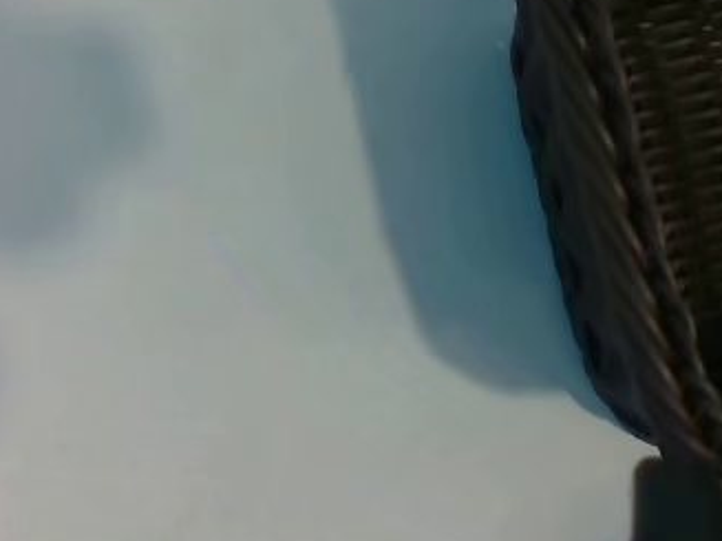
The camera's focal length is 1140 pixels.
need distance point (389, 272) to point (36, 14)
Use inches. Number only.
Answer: 5.2
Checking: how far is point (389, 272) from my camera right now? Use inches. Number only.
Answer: 14.5
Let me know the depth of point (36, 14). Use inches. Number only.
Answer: 13.9
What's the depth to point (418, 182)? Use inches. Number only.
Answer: 14.7
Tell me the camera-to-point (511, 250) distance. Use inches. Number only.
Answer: 14.8
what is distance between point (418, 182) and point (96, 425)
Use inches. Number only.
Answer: 4.7
